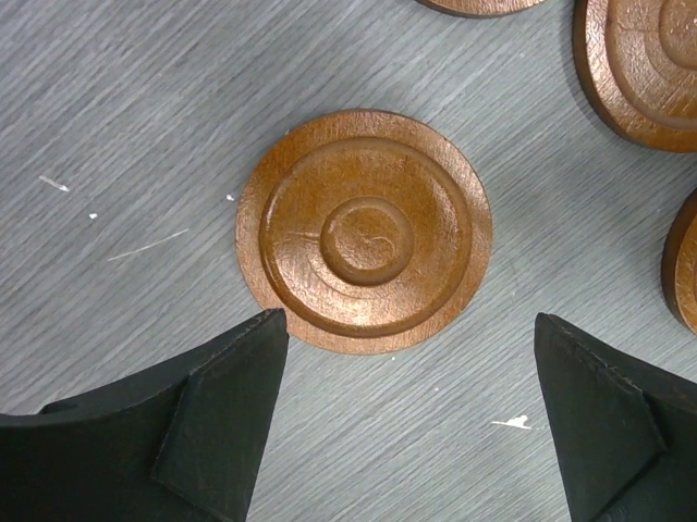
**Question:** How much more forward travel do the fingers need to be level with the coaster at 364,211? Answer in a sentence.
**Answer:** Only counting the approach direction, the coaster at 364,211 is forward of the fingertip plane by 0.064 meters.

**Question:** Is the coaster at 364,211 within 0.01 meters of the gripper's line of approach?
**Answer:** No.

